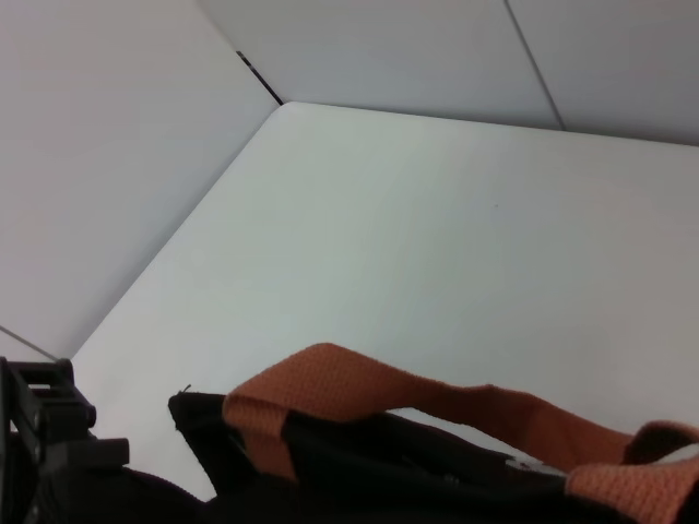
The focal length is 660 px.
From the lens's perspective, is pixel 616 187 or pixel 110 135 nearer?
pixel 616 187

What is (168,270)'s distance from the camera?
2.451 feet

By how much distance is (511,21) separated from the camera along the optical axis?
1.489 ft

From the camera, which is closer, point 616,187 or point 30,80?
point 616,187

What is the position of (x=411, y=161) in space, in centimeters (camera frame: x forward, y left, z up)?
(61.9, -5.1, 9.6)

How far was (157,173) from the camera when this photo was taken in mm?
762

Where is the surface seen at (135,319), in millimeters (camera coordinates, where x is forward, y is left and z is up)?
(724, 241, -61)

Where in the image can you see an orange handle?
[360,384]

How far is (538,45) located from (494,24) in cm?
3.6

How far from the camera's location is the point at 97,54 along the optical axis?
68.6 cm

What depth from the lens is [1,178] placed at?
65.9cm

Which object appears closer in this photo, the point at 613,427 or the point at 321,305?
the point at 613,427

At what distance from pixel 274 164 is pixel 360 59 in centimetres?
18.5

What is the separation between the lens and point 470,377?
444mm

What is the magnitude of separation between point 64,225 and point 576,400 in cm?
55.6

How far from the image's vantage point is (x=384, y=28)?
0.552 meters

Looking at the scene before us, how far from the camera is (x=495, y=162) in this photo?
555 mm

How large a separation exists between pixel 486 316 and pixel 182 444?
282 mm
